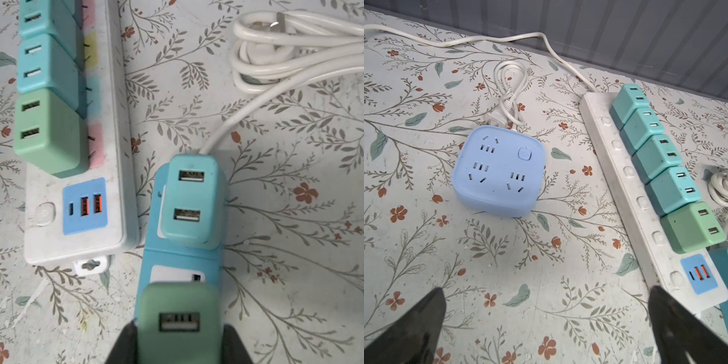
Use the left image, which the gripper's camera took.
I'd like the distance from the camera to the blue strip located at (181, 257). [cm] 17.0 cm
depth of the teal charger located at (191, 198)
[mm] 131 mm
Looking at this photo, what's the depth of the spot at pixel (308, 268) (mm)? 181 mm
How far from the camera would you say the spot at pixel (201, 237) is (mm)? 127 mm
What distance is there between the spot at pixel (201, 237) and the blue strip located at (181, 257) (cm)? 4.9 cm
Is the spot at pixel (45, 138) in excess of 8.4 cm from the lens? yep
